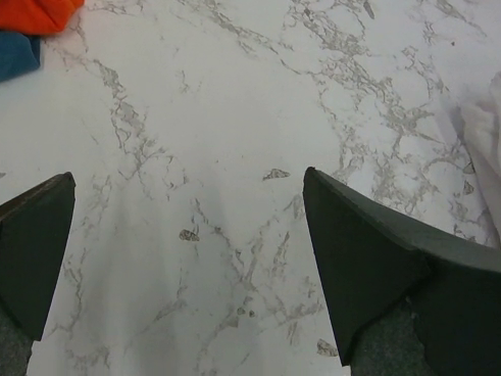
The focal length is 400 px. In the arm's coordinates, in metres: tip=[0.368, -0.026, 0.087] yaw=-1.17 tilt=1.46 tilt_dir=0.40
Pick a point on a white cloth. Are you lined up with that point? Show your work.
White cloth: pixel (487, 118)
Where the gripper would land if lowered vertically: (189, 244)
Offset right in the picture ≈ 0.170 m
Offset up in the picture ≈ 0.065 m
Picture right, in the arm's axes = (cos(yaw), sin(yaw)) = (cos(-1.17), sin(-1.17)) = (0.390, -0.921)
Picture up, in the arm's axes = (-sin(yaw), cos(yaw)) = (0.921, 0.390)
Move = offset right × picture right + offset up × picture up = 0.170 × (0.390, -0.921) + 0.065 × (0.921, 0.390) = (0.126, -0.131) m
New position = tip + move = (0.368, -0.026) + (0.126, -0.131) = (0.494, -0.157) m
Length of the move = √(0.126² + (-0.131)²) = 0.182 m
Lined up (within 0.02 m)? 0.182 ≥ 0.02, so no
